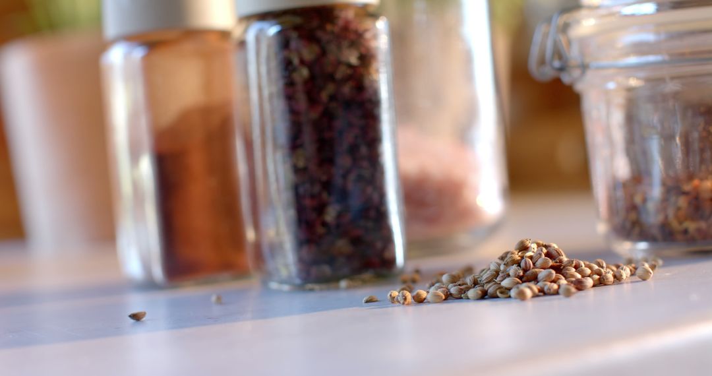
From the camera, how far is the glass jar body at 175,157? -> About 45.0 centimetres.
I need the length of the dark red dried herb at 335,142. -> It's 8.3 centimetres long.
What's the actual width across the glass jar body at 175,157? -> I'd estimate 4.2 centimetres.
